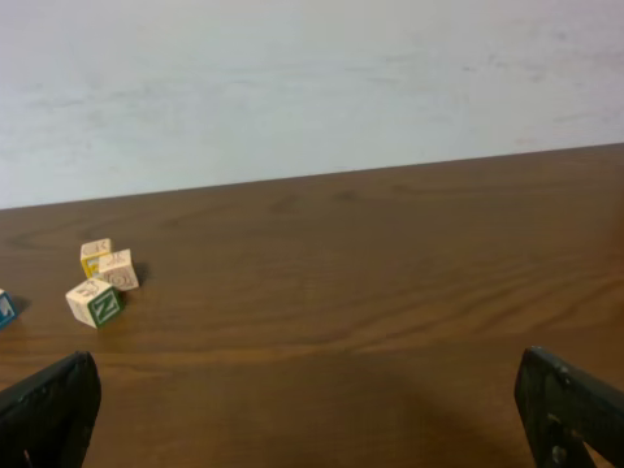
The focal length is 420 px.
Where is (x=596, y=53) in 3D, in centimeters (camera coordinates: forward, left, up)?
(58.4, -38.9, 24.7)

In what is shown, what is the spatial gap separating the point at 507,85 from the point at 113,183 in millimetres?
573

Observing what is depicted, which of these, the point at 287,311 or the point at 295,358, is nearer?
the point at 295,358

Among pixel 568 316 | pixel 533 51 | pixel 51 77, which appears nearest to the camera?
pixel 568 316

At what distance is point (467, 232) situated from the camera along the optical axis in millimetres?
467

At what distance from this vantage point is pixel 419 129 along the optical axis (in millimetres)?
608

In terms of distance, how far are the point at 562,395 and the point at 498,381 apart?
0.242 m

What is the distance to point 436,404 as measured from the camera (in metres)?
0.284

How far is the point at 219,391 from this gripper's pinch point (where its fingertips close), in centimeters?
23.0

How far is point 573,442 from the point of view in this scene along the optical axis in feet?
0.273

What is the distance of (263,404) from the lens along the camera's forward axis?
0.290 meters

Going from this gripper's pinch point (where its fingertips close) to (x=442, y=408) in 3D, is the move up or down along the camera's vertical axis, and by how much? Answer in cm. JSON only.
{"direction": "down", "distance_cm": 8.1}

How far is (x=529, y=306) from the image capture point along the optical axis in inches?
14.16

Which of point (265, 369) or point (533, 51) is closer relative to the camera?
point (265, 369)

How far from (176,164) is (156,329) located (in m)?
0.299

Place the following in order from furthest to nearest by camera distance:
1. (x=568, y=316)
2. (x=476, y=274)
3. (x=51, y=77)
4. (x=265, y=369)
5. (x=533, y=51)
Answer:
(x=533, y=51)
(x=51, y=77)
(x=476, y=274)
(x=568, y=316)
(x=265, y=369)

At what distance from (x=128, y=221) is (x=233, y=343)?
28.4 cm

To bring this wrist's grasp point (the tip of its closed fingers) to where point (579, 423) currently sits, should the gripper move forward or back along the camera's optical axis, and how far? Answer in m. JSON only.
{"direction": "back", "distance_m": 0.018}

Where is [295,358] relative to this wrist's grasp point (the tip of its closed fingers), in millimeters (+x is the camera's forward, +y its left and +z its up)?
(230, 10, -61)

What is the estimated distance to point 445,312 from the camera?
0.359 m

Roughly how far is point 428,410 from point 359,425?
1.86 inches

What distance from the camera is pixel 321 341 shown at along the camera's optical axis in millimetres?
338

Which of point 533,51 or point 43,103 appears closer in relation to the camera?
point 43,103

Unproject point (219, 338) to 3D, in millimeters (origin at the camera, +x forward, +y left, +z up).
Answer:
(348, 77, -87)

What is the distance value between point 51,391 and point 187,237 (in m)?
0.429

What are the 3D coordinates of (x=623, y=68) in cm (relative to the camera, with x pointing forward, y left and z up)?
(60.0, -43.8, 23.3)

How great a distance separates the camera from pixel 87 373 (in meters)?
0.090
